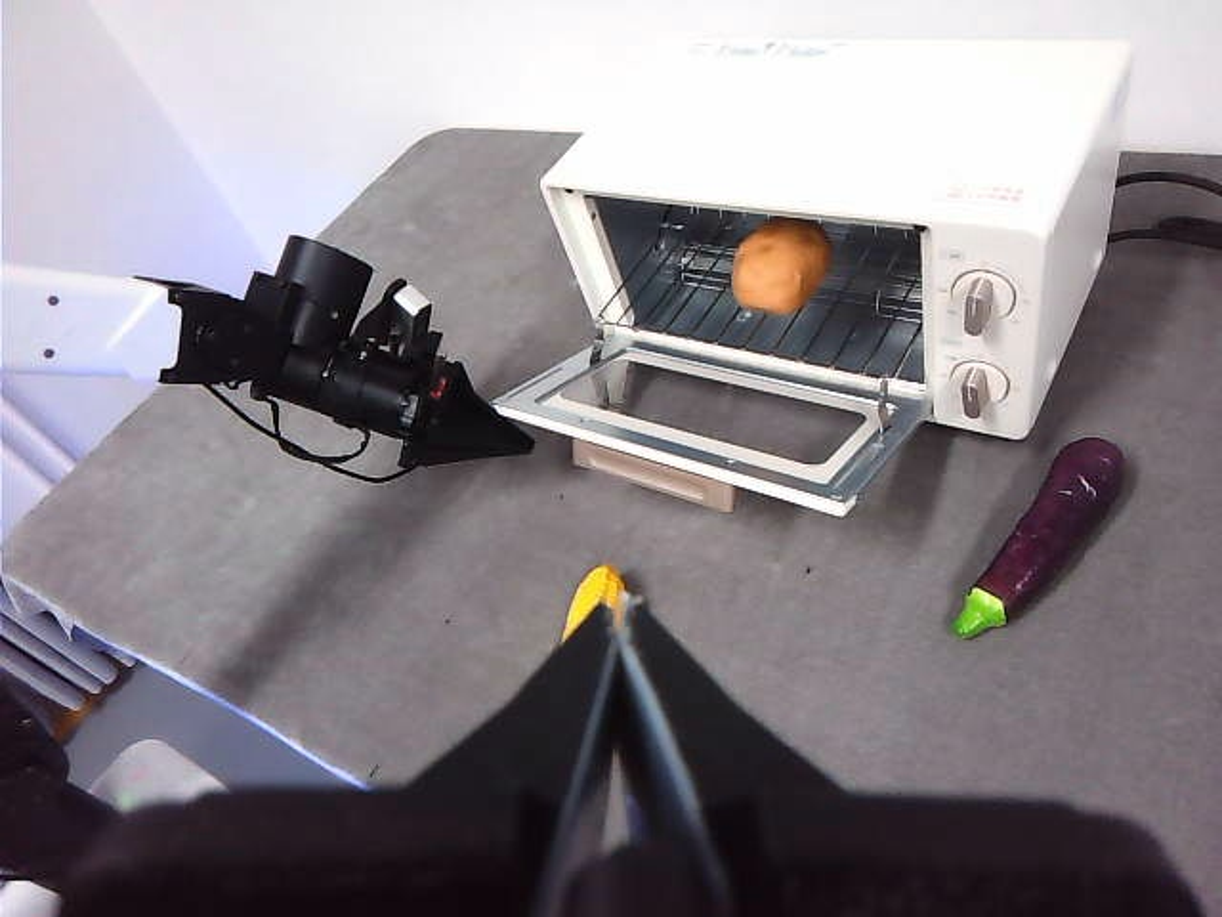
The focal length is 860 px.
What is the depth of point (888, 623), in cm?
56.6
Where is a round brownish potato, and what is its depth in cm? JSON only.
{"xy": [779, 264], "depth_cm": 60.7}
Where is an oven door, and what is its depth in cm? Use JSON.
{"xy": [707, 411], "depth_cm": 72.9}
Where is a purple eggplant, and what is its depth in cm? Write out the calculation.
Location: (1047, 532)
Edges: (986, 630), (1110, 442)
Size in the image = √((1110 − 986)² + (630 − 442)²) = 225 px
Physical size ≈ 15.2 cm
Distance = focal length × physical size / size in the image = 860 × 15.2 / 225 = 58.1 cm
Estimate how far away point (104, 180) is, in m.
1.444
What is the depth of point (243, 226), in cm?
167.3
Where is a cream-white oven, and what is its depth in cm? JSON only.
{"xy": [860, 113], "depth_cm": 58.7}
